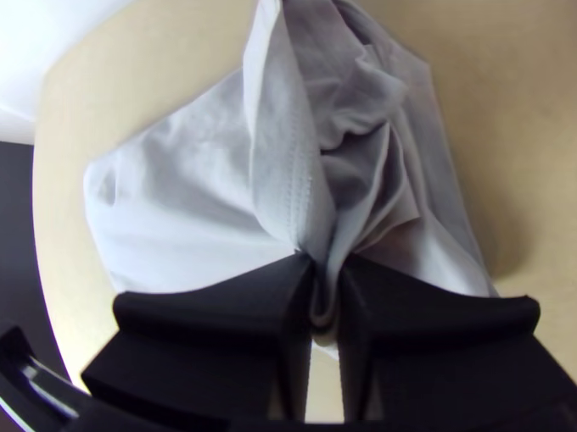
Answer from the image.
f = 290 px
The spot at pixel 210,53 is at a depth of 20.8 cm.
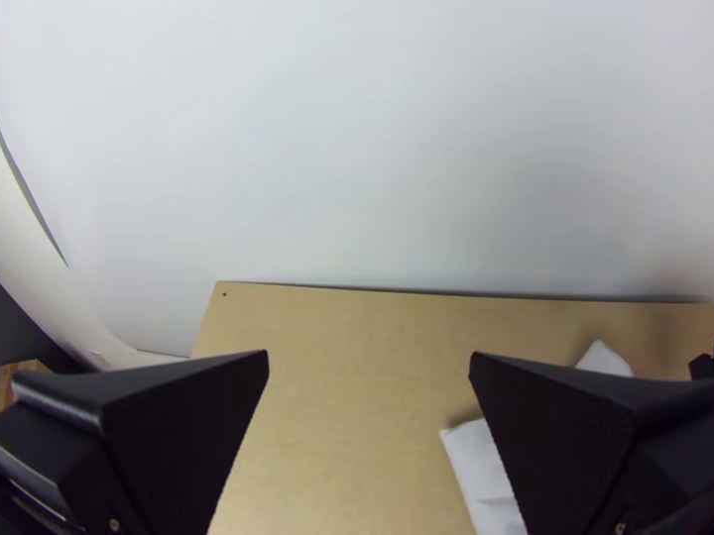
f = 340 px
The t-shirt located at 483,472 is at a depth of 34.8 cm.
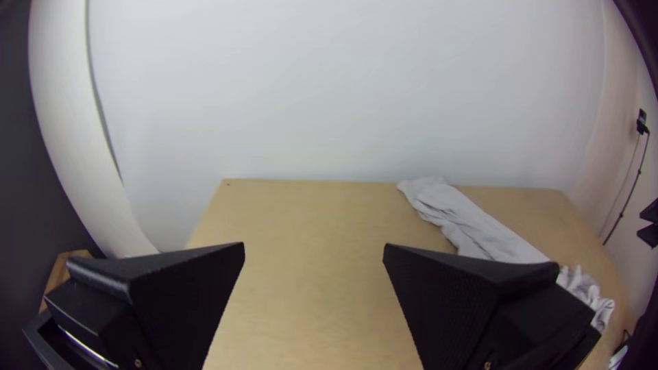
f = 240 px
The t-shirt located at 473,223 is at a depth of 42.5 cm.
